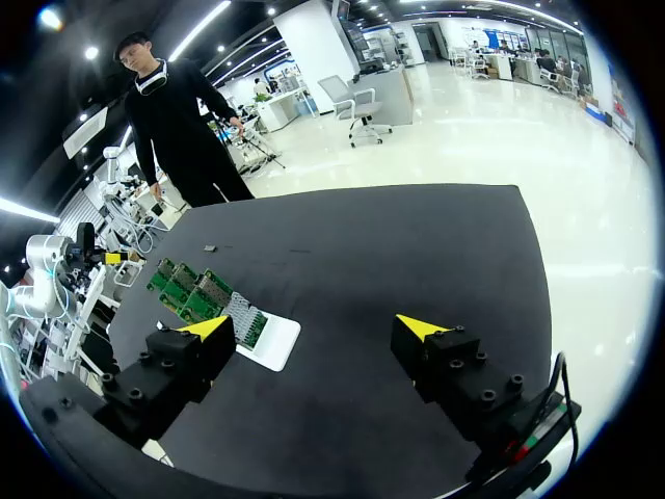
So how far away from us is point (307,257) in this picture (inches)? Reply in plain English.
Seen from the camera, point (307,257) lies at a depth of 15.2 in.

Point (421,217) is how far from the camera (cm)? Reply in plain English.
In this image, the depth of point (421,217) is roughly 33.9 cm.

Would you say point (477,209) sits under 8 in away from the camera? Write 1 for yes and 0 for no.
0

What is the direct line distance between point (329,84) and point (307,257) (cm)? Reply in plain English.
Point (307,257) lies at a distance from point (329,84) of about 258.8 cm.

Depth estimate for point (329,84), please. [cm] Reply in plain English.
In this image, the depth of point (329,84) is roughly 213.1 cm.

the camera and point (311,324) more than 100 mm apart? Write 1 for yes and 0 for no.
1

